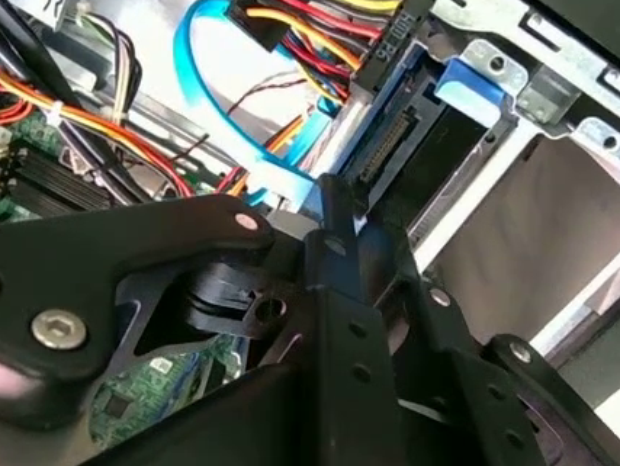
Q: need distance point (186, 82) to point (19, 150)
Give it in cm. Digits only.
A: 20.6
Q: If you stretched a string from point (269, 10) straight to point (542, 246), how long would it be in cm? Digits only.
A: 14.5
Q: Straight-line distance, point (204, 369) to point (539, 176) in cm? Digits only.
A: 21.6
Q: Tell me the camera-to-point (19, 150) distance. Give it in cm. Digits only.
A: 31.3
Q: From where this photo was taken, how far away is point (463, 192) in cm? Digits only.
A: 16.0
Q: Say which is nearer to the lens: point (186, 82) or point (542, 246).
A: point (186, 82)
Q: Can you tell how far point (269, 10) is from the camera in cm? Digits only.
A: 13.9
